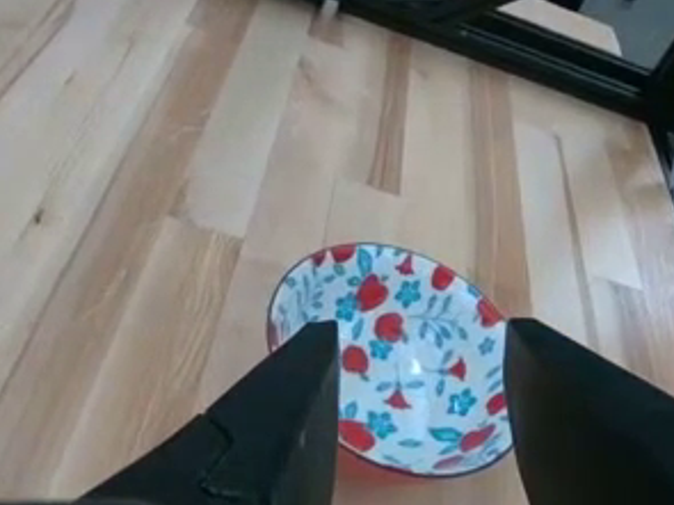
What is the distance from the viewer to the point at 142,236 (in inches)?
15.39

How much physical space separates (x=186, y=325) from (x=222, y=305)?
0.023m

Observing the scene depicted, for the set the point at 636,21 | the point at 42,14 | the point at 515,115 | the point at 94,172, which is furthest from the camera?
the point at 636,21

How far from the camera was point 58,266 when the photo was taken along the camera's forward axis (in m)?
0.362

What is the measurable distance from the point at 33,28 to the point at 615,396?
1.599 feet

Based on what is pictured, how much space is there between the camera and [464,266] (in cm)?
45.5

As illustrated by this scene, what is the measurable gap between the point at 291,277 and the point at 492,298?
0.163m

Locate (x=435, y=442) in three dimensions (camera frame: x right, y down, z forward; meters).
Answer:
(0.045, 0.086, 0.339)

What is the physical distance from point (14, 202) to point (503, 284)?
11.05 inches

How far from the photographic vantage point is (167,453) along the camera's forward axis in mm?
67

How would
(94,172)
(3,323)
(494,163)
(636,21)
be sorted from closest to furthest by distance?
(3,323)
(94,172)
(494,163)
(636,21)

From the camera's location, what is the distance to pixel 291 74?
1.768 feet

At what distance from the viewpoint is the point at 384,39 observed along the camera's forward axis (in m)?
0.619

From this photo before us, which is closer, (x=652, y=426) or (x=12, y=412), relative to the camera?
(x=652, y=426)

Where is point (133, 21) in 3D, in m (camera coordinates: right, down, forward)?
(-0.143, -0.163, 0.521)

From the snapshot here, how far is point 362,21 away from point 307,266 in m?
0.359

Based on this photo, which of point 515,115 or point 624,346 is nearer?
point 624,346

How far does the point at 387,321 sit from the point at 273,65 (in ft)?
0.816

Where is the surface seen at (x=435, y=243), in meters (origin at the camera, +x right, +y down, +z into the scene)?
(0.061, -0.006, 0.460)

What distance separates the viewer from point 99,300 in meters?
0.356

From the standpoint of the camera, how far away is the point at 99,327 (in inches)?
13.60

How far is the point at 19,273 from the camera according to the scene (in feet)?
1.154
